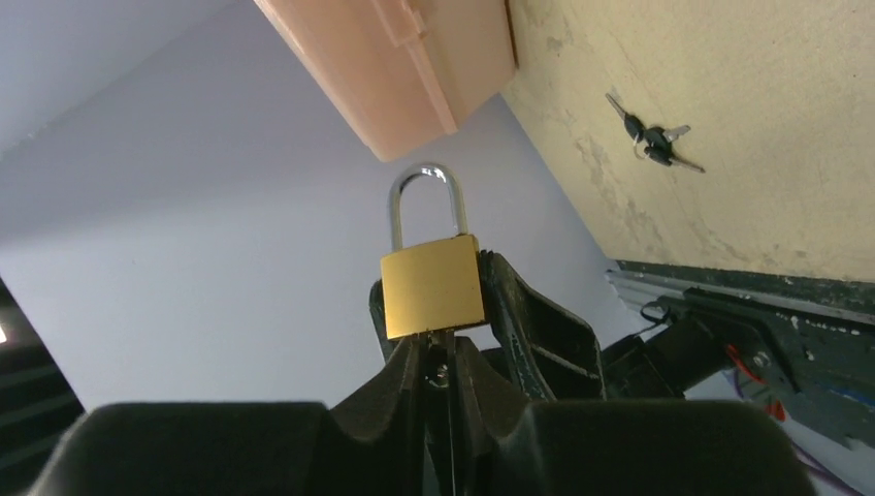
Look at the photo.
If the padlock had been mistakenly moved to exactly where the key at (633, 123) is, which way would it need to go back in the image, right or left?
left
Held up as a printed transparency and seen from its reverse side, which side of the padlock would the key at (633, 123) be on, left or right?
left
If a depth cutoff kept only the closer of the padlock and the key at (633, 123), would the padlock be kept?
yes
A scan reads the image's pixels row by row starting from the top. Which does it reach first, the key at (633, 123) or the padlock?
the key
